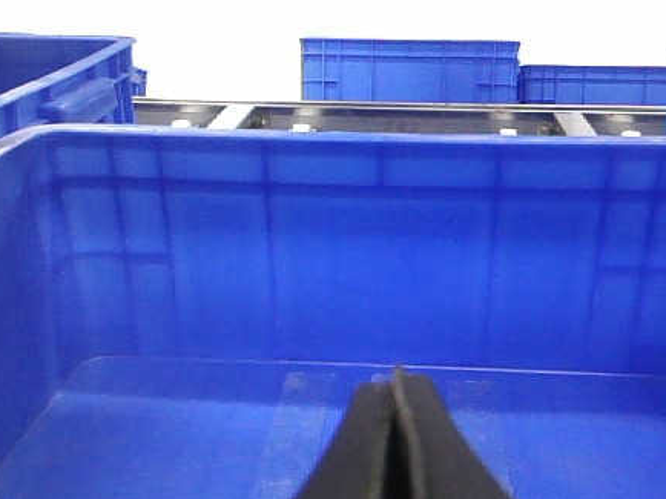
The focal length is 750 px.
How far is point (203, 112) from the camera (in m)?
1.128
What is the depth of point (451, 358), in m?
0.502
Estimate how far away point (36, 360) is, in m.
0.451
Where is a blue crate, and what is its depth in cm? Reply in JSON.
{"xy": [439, 71], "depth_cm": 150.3}
